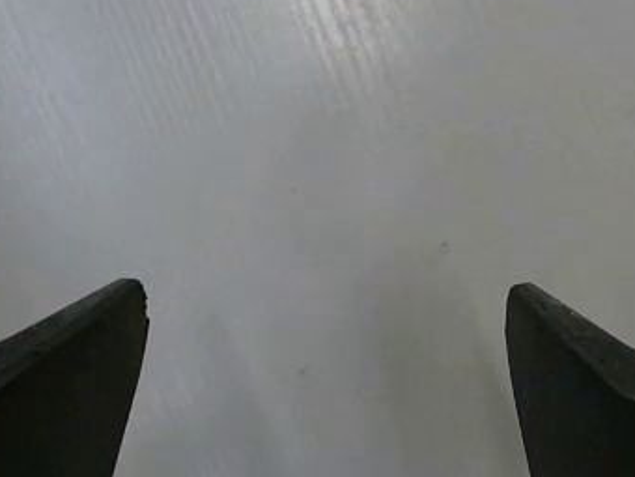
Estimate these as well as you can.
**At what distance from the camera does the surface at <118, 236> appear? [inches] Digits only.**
9.6

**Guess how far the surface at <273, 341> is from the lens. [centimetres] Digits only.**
24.4

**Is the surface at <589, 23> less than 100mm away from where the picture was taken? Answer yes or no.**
No

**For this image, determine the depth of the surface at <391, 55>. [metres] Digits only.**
0.231

